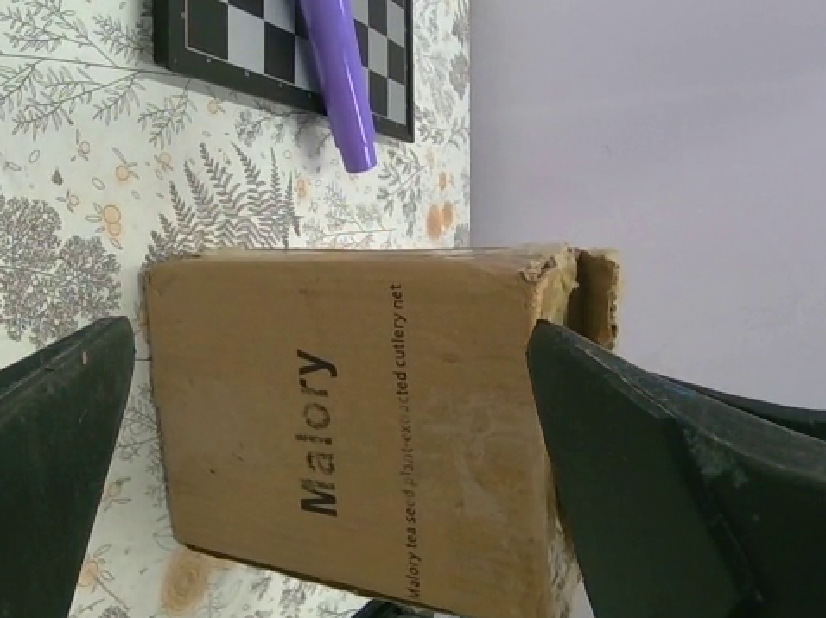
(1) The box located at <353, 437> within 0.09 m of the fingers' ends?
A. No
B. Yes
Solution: A. No
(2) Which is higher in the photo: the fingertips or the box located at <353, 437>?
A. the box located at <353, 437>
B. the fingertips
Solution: B. the fingertips
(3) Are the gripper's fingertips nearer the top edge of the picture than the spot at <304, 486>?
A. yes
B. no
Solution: A. yes
